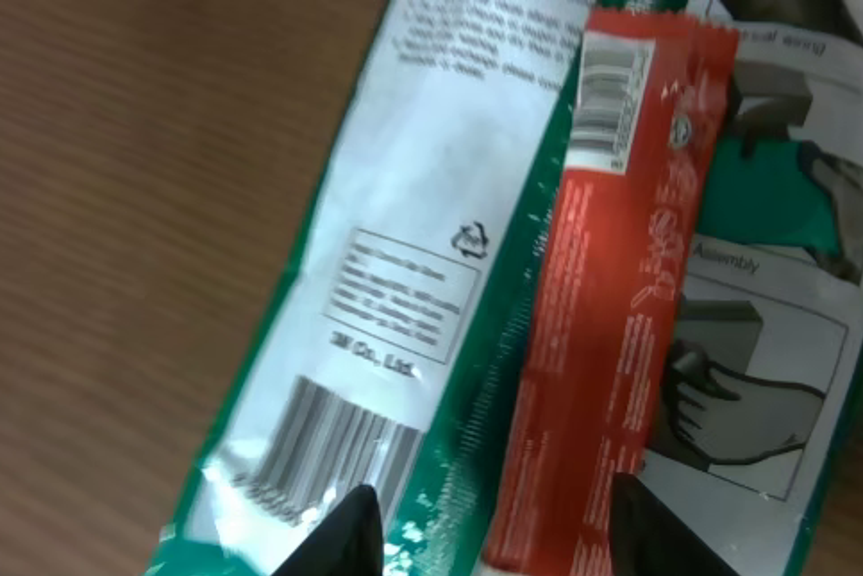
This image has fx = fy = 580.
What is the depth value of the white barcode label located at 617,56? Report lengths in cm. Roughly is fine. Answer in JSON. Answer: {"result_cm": 13}
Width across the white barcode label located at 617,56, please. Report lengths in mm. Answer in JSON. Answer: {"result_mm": 13}
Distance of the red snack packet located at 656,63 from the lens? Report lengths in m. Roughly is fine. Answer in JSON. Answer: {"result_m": 0.12}
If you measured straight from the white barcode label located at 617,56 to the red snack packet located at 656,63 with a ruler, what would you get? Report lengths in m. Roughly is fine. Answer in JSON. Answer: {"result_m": 0.01}
